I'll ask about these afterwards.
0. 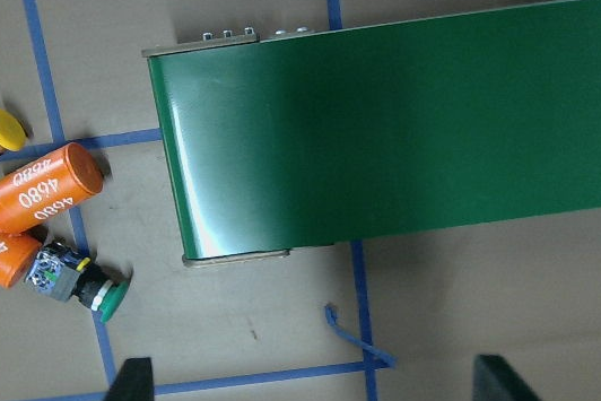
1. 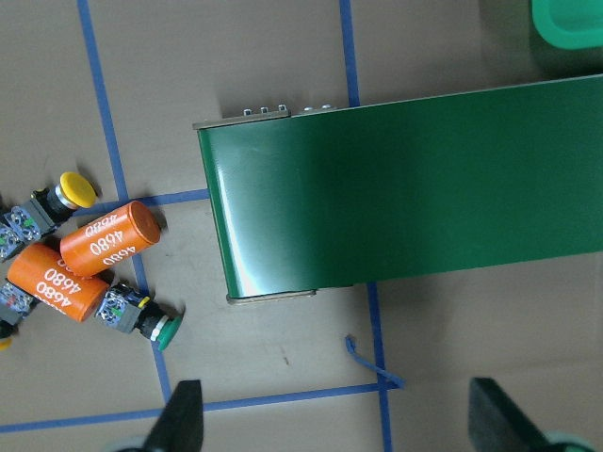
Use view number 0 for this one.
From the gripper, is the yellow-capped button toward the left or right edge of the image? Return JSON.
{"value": "left"}
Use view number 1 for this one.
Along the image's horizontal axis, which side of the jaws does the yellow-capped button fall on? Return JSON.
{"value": "left"}
